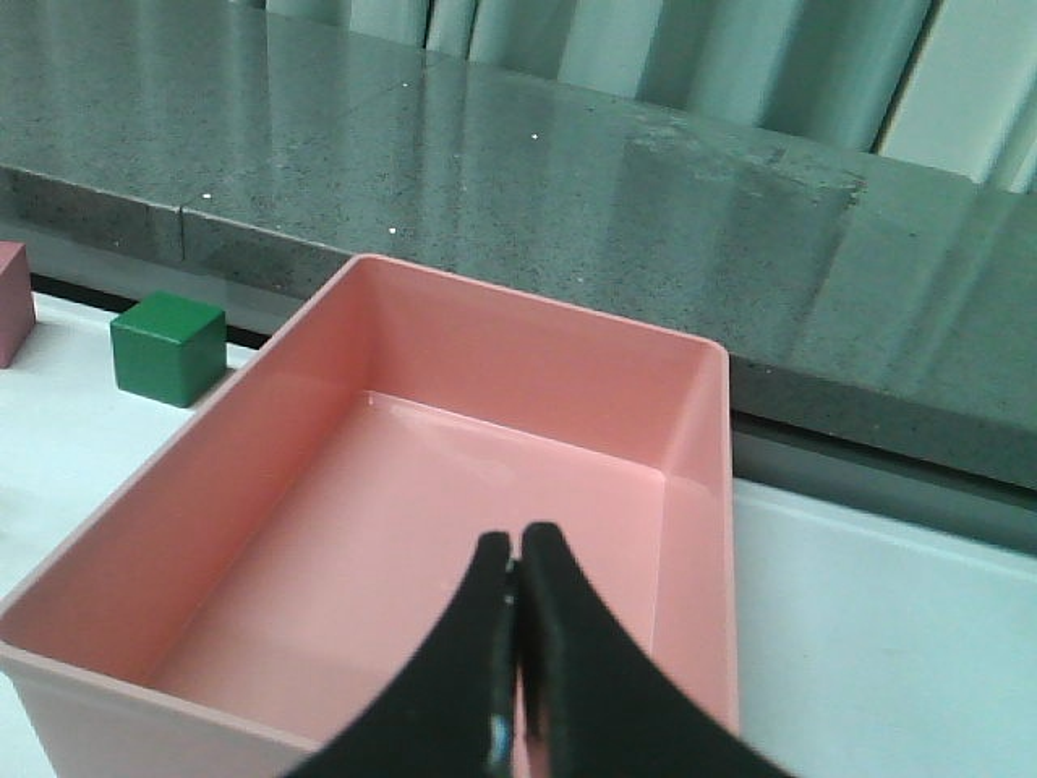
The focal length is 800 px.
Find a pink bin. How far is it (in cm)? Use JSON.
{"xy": [247, 592], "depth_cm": 39.3}
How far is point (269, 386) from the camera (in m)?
0.405
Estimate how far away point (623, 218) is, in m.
0.674
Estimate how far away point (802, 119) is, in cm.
105.8
